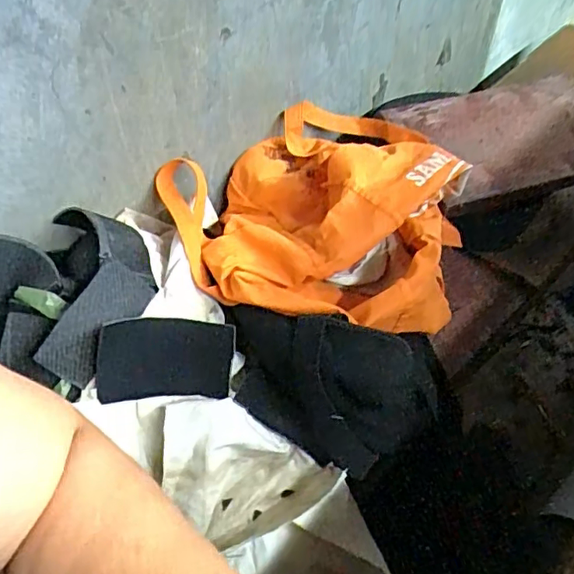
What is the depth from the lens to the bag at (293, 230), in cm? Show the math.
Opposite edges: (153, 179), (465, 179)
True size across the view ≈ 33.3 cm
Apparent size = 465 − 153 = 312 px
Focal length ≈ 560 px
Depth = focal length × true size ÷ apparent size = 560 × 33.3 ÷ 312 = 59.8 cm
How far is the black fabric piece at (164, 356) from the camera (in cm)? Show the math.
Opposite edges: (96, 359), (232, 359)
True size across the view ≈ 11.6 cm
Apparent size = 232 − 96 = 136 px
Depth = focal length × true size ÷ apparent size = 560 × 11.6 ÷ 136 = 47.8 cm
